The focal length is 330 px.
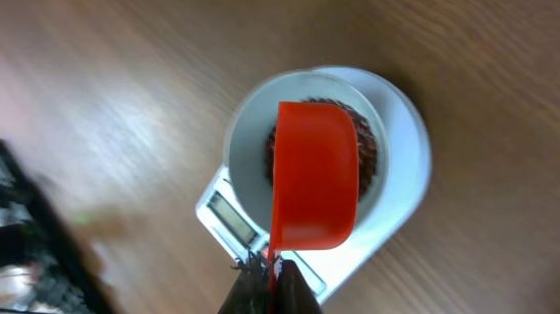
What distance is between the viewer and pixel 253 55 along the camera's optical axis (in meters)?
0.339

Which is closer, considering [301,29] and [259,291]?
[259,291]

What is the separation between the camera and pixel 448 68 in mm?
264

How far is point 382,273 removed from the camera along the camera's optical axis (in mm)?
290

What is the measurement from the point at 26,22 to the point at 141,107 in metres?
0.288

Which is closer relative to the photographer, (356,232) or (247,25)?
(356,232)

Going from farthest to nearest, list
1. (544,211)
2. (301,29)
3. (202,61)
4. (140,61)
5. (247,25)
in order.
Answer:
(140,61)
(202,61)
(247,25)
(301,29)
(544,211)

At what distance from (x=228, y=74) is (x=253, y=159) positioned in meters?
0.123

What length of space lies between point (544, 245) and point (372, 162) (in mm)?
145

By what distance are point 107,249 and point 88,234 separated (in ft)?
0.145

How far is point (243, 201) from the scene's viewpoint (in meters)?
0.251

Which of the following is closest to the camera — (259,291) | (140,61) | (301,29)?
(259,291)

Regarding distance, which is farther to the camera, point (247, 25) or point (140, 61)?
point (140, 61)

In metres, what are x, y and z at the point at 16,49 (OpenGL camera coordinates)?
(-0.426, 0.175, -0.524)

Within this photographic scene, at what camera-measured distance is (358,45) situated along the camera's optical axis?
293 mm

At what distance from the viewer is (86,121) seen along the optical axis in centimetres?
45.5

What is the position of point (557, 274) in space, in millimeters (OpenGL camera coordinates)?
(199, -85, -238)

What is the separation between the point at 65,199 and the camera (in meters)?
0.481

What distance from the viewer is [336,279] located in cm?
28.5

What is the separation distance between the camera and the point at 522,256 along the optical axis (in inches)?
9.72

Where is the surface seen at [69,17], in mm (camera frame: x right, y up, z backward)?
(-301, 200, -464)

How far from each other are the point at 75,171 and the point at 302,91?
38.4cm

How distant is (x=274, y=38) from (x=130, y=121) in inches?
8.57
